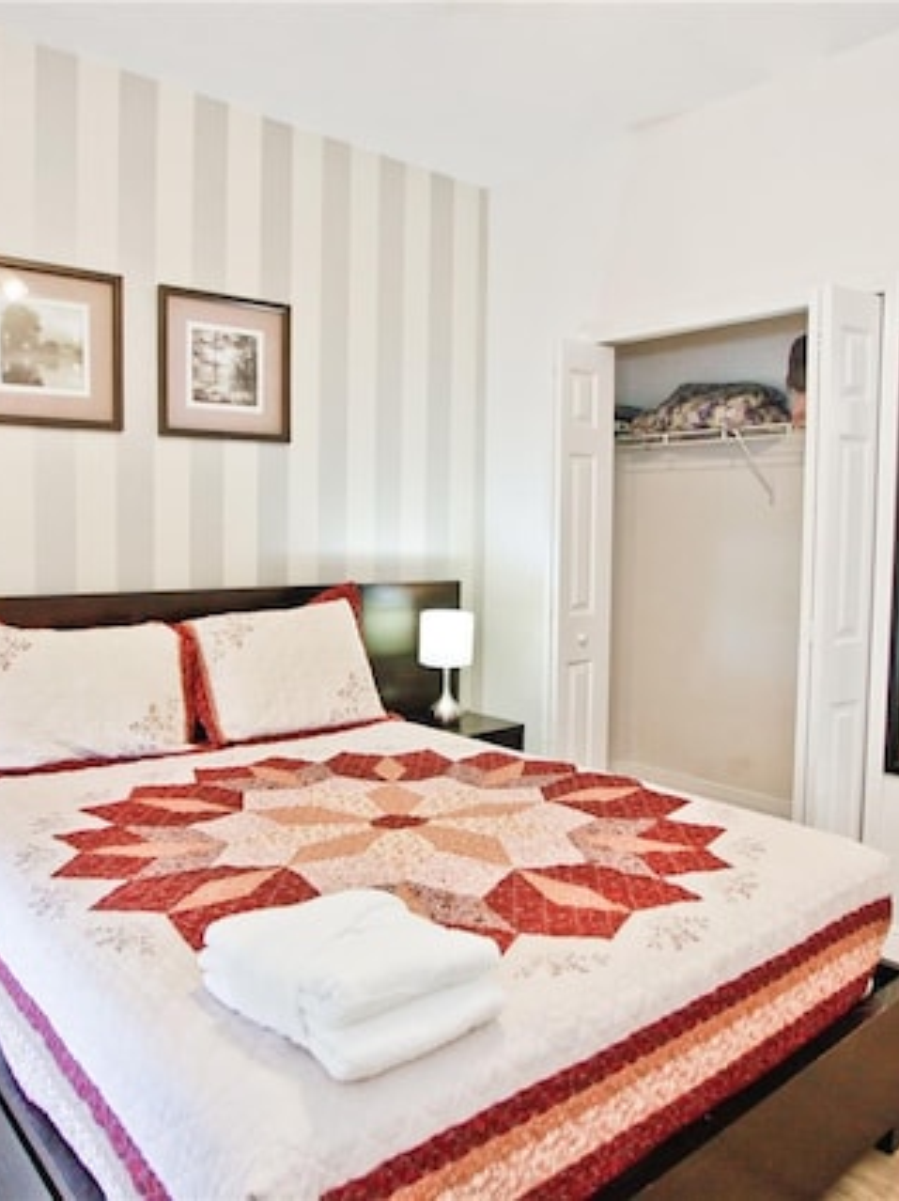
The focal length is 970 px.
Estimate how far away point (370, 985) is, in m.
1.272
